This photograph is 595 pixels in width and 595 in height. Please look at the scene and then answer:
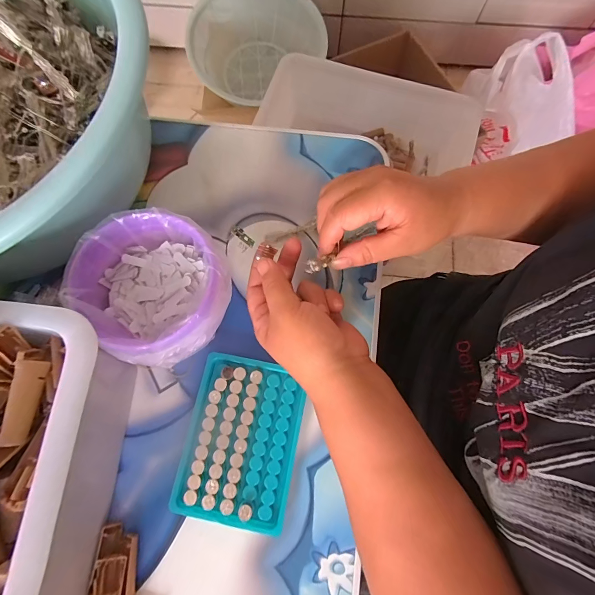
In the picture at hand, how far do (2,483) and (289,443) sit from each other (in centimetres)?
19.1

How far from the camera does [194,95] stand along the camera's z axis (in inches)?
40.84

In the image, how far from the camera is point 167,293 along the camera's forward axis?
0.850 ft

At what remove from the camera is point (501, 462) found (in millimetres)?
200

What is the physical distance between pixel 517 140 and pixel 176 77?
1031 mm

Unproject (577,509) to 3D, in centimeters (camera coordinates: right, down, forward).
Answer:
(13.7, 10.4, 15.7)

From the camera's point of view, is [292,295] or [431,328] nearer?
[292,295]

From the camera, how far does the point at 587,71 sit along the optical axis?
0.84 metres

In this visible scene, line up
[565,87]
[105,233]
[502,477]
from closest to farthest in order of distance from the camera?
[502,477], [105,233], [565,87]

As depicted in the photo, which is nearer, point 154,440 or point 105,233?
point 105,233

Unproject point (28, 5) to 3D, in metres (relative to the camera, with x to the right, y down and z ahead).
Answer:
(-0.249, -0.271, 0.298)

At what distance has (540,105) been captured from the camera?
30.07 inches

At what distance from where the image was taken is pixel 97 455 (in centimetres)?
27.1

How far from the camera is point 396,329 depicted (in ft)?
1.38

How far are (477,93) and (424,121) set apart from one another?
0.41 metres

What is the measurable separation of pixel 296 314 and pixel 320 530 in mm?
188

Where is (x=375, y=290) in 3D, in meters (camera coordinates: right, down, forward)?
(0.078, -0.007, 0.321)

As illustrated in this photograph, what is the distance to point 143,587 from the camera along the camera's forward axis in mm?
260

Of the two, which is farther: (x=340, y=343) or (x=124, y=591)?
(x=124, y=591)

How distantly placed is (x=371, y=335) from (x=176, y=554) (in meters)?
0.25

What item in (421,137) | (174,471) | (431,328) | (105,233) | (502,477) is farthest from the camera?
(421,137)

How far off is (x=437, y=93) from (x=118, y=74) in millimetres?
551

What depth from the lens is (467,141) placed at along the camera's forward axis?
642 millimetres
